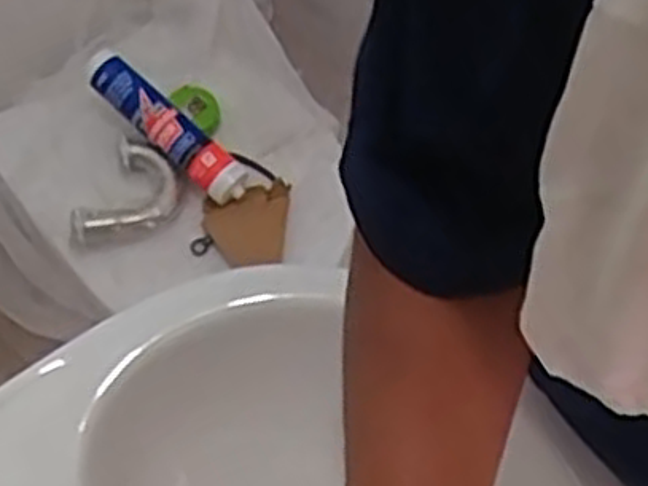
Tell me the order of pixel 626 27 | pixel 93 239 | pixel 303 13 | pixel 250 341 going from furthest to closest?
pixel 303 13 > pixel 93 239 > pixel 250 341 > pixel 626 27

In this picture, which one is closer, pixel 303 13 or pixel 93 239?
pixel 93 239

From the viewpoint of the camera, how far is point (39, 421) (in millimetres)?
601

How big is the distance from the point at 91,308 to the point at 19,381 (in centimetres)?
52.6

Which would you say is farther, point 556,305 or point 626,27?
point 556,305

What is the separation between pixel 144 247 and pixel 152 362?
494 mm

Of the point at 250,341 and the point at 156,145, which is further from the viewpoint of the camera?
the point at 156,145

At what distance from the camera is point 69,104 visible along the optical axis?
3.921 feet

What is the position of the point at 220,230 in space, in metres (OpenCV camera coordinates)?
(-0.114, -0.014, 1.114)

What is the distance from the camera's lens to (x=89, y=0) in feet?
3.832

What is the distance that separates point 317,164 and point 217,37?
216 millimetres

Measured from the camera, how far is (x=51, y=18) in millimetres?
1150

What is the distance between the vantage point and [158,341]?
2.062ft

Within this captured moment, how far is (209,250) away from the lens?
1.115 metres

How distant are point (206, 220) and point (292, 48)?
570 millimetres

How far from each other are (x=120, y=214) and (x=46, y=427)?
0.512 metres

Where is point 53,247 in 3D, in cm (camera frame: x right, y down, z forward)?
(-31.0, 0.6, 115.2)

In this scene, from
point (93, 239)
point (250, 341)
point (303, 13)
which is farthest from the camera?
point (303, 13)

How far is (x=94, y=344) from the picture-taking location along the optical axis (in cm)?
61.6

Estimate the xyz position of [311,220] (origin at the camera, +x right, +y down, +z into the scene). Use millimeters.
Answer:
(-14, -25, 1137)

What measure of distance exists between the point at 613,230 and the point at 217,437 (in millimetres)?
401

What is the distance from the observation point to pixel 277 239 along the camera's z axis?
1.127m

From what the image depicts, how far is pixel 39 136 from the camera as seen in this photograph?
1166 millimetres
